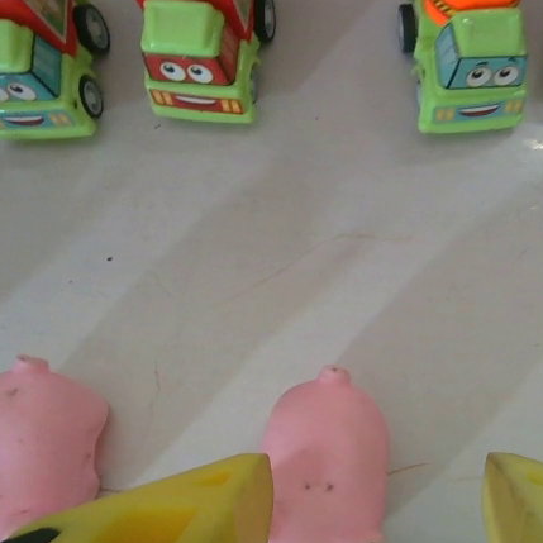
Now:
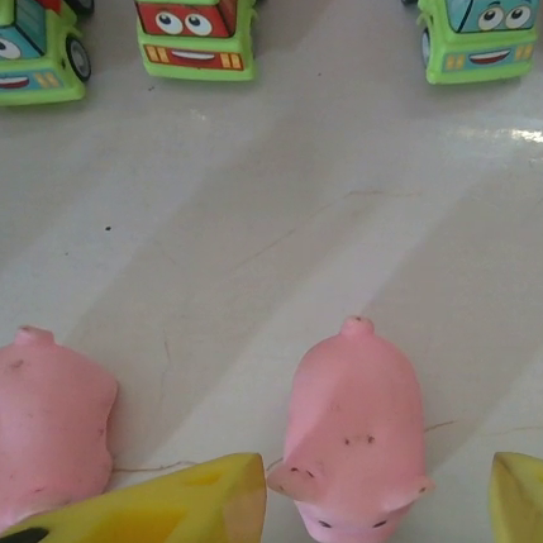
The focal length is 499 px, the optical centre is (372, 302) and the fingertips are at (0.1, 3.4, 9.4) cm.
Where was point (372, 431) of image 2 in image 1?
[332, 479]
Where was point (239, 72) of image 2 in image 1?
[239, 116]
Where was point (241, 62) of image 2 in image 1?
[240, 107]
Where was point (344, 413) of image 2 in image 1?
[308, 459]
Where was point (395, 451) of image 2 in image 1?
[352, 501]
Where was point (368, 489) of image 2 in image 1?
[322, 534]
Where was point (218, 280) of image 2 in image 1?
[209, 314]
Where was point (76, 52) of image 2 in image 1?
[89, 91]
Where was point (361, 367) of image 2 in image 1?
[330, 416]
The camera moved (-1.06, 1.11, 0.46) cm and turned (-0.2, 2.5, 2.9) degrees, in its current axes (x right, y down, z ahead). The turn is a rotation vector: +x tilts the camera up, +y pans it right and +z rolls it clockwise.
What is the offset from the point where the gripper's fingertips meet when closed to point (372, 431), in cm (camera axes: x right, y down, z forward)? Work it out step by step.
Same point in image 1: (332, 479)
Lens distortion: small
Without the rotation = (332, 479) rotated by (0.2, -2.5, -2.9) degrees = (319, 480)
Disparity in x = 319 − 372 = -53 px
Pixels from centre = 319 − 372 = -53 px
Depth = (focal length × move right − pixels from centre × move ahead) ÷ disparity = (499 × (-1.06) − (-53) × 0.46) ÷ (-53) = (-528.94 − (-24.38)) ÷ (-53) = -504.56 ÷ (-53) = 9.5 cm
Right of the camera = (x − centre x) × depth ÷ focal length = (372 − 372) × 9.5 ÷ 499 = 0.0 cm
Down from the camera = (y − centre y) × depth ÷ focal length = (431 − 302) × 9.5 ÷ 499 = 2.5 cm
Offset = (right, down, depth) − fingertips = (0.0, 2.5, 9.5) − (0.1, 3.4, 9.4) = (-0.1, -0.9, 0.1) cm
Between the fingers? maybe
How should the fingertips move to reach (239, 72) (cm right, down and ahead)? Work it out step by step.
Same point in image 1: (239, 116)
Lens distortion: small
Without the rotation = (239, 116) rotated by (0.2, -2.5, -2.9) degrees = (206, 119)
Disparity in y = 119 − 72 = 47 px
Pixels from centre = 119 − 302 = -183 px
Depth = (focal length × move down − pixels from centre × move ahead) ÷ disparity = (499 × 1.11 − (-183) × 0.46) ÷ 47 = (553.89 − (-84.18)) ÷ 47 = 638.07 ÷ 47 = 13.6 cm
Right of the camera = (x − centre x) × depth ÷ focal length = (239 − 372) × 13.6 ÷ 499 = -3.6 cm
Down from the camera = (y − centre y) × depth ÷ focal length = (72 − 302) × 13.6 ÷ 499 = -6.3 cm
Offset = (right, down, depth) − fingertips = (-3.6, -6.3, 13.6) − (0.1, 3.4, 9.4) = (-3.7, -9.7, 4.2) cm
Between the fingers? no
